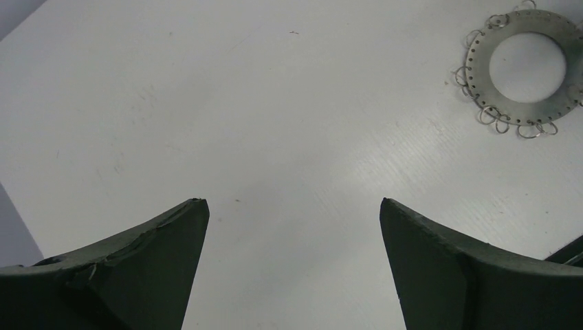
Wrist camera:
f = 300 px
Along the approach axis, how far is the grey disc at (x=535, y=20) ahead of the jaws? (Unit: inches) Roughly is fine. 11
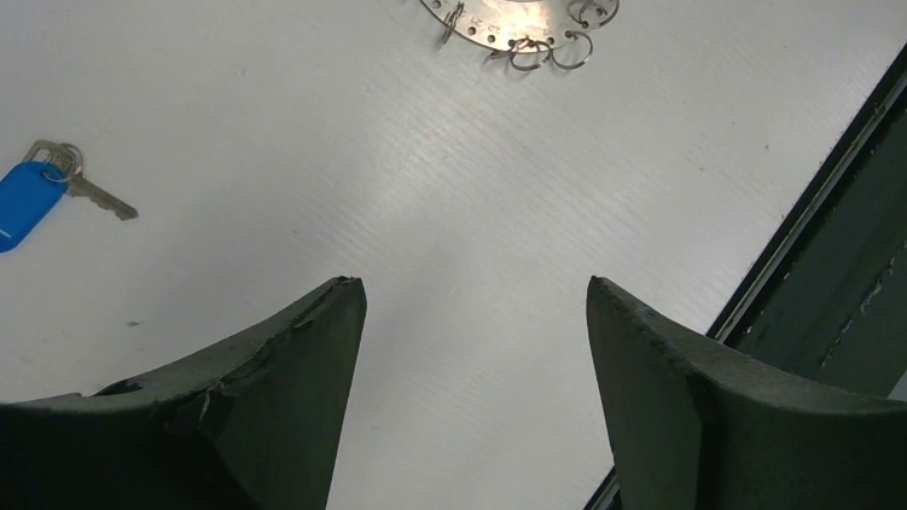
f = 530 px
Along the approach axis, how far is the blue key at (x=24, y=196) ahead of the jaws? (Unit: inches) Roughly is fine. 3
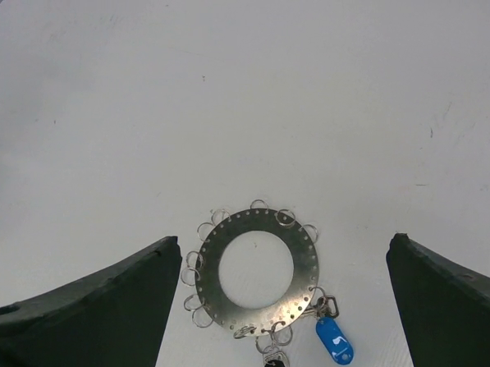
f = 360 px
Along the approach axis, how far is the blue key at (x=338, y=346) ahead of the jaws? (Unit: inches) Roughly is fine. 1
